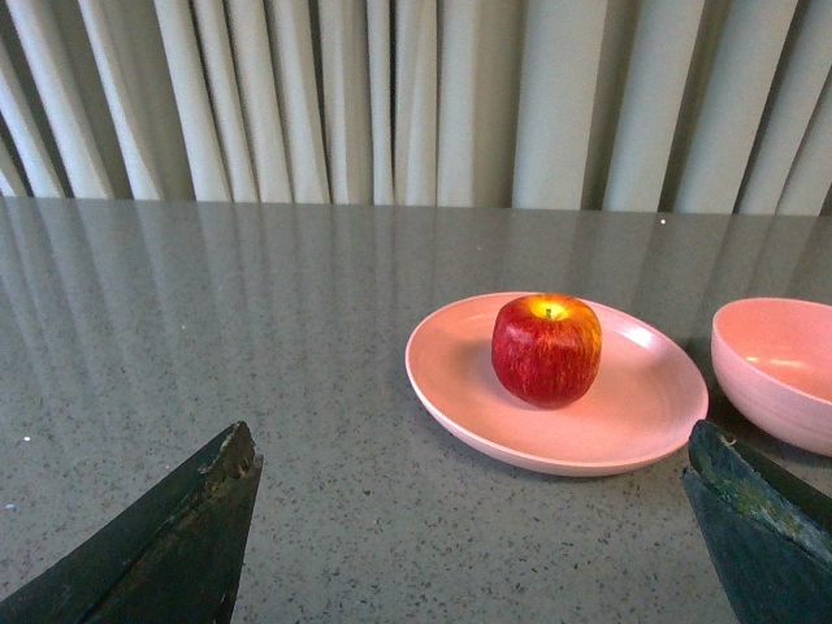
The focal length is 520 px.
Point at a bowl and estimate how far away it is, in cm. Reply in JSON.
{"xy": [770, 343], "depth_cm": 37.2}
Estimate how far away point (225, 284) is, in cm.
50.3
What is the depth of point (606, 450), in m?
0.307
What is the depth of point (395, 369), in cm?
38.1
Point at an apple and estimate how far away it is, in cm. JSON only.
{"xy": [547, 332], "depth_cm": 30.5}
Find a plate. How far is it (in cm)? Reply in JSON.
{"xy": [640, 410], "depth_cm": 33.9}
